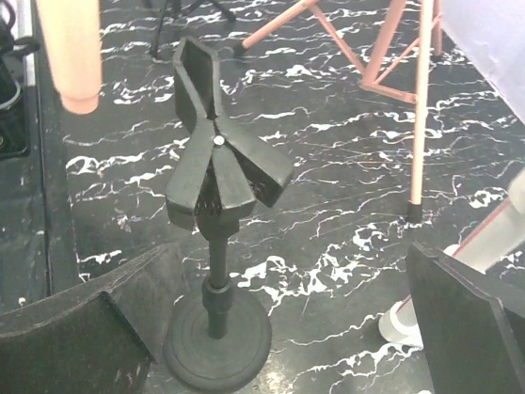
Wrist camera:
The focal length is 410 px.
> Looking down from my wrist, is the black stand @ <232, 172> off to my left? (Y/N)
Y.
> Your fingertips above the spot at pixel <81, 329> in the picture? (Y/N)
Y.
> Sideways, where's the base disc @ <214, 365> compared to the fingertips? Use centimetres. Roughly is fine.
Left 8 cm.
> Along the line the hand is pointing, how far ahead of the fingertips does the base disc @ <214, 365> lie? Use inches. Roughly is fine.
2 in.
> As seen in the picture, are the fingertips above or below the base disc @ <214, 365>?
Above.
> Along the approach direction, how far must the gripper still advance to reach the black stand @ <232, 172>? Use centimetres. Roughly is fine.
3 cm.
